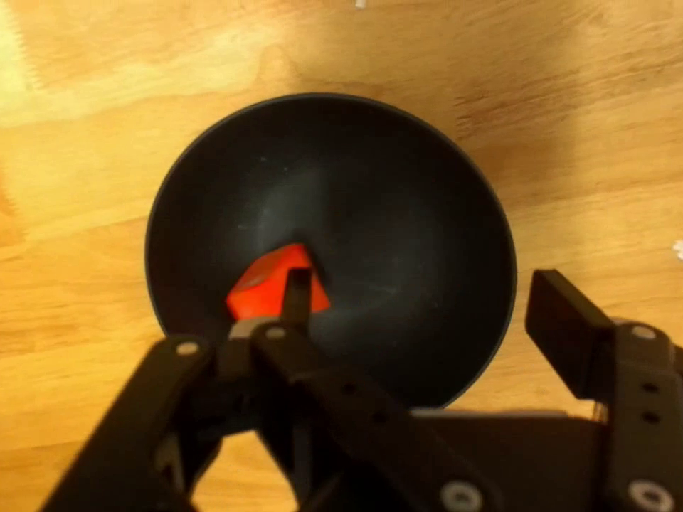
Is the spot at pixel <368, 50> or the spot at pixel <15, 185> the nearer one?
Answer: The spot at pixel <368, 50> is in front.
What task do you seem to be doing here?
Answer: Picking up or placing a small red object
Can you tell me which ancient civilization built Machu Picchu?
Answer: Machu Picchu was built by the Inca civilization.
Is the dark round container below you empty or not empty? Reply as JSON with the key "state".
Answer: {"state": "not empty"}
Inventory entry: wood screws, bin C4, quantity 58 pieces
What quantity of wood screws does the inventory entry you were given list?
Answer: 58 pieces
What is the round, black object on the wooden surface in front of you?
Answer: It is a black bowl.
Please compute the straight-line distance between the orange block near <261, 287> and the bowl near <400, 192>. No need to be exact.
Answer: Around 9 cm.
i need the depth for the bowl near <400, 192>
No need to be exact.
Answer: The camera is 28 cm from the bowl near <400, 192>.
